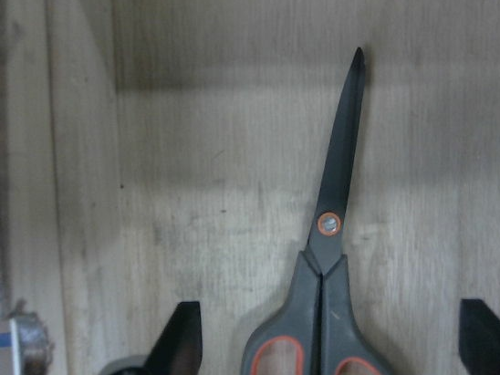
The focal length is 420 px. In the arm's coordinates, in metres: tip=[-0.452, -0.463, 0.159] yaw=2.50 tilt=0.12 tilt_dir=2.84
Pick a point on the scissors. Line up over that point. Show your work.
Scissors: at (315, 320)
Spot straight below the gripper: (313, 278)
Error right in the picture: about 0.000 m
Error up in the picture: about -0.020 m
Picture right, in the arm's axes = (cos(yaw), sin(yaw)) = (cos(2.50), sin(2.50)) = (-0.801, 0.598)
Picture up, in the arm's axes = (-sin(yaw), cos(yaw)) = (-0.598, -0.801)
Move = error right * picture right + error up * picture up = 0.000 * (-0.801, 0.598) + (-0.020) * (-0.598, -0.801) = (0.012, 0.016) m
Goal = tip + move = (-0.452, -0.463) + (0.012, 0.016) = (-0.440, -0.447) m
Distance to move = sqrt(0.012^2 + 0.016^2) = 0.02000 m
Lined up before moving (within 0.02 m)? 0.02000 >= 0.02, so no
